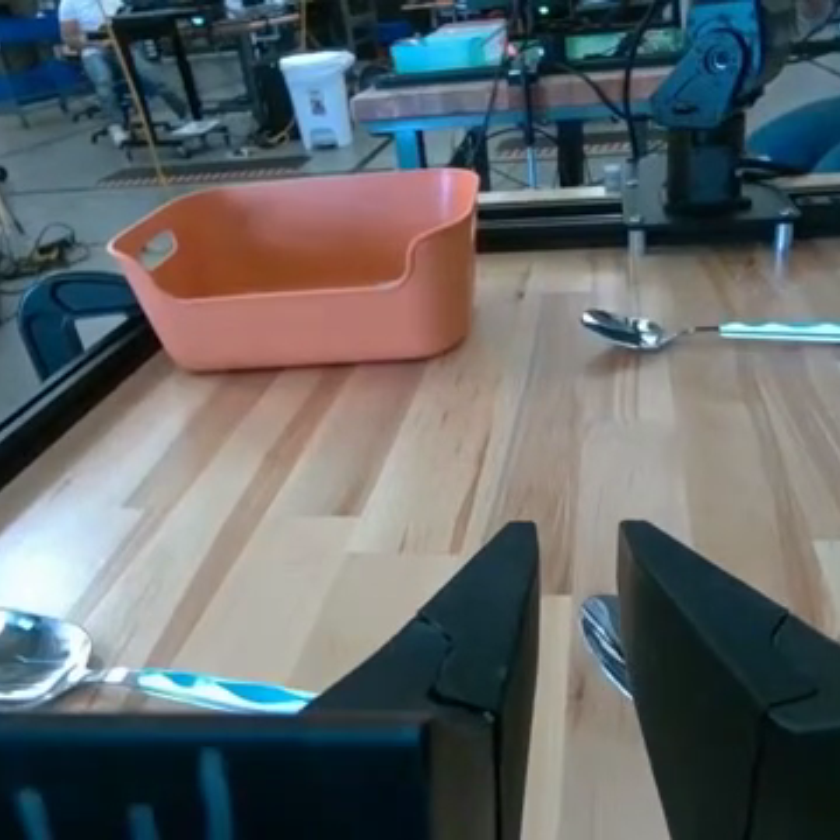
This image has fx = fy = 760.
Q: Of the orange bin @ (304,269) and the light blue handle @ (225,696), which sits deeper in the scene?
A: the orange bin
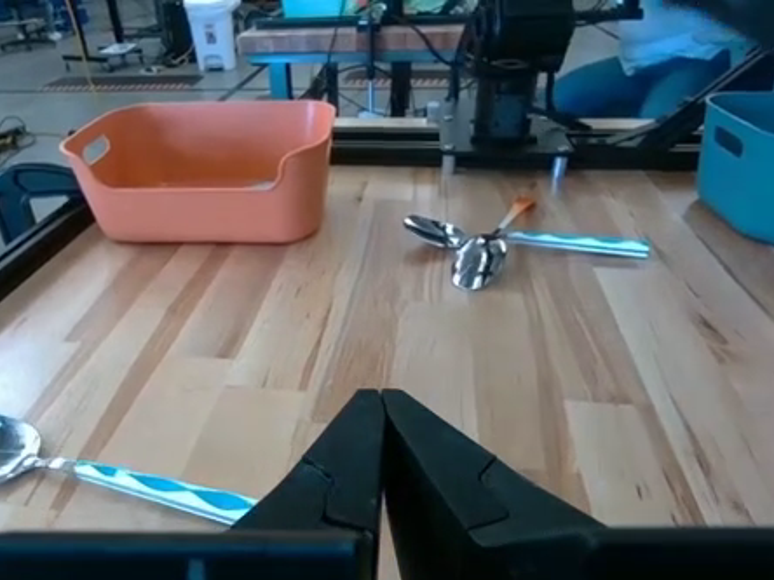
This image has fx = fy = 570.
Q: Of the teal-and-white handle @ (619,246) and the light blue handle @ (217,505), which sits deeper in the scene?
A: the teal-and-white handle
